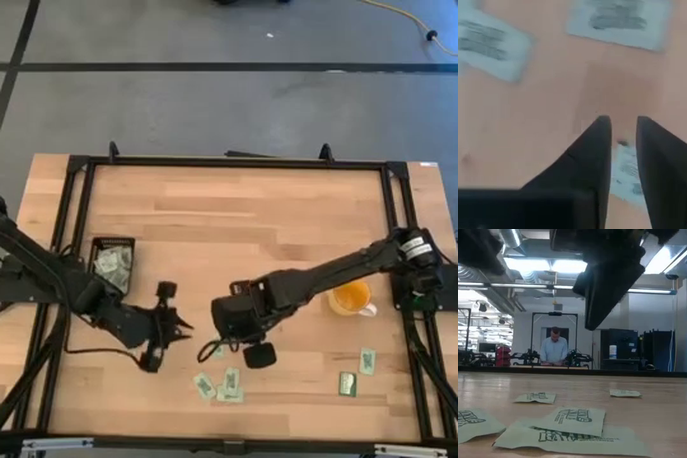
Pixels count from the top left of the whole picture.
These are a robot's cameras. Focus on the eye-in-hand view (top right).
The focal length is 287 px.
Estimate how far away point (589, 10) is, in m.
0.183
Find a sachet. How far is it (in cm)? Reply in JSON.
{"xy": [622, 174], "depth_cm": 18.8}
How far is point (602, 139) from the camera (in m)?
0.080
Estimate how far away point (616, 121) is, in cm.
18.6
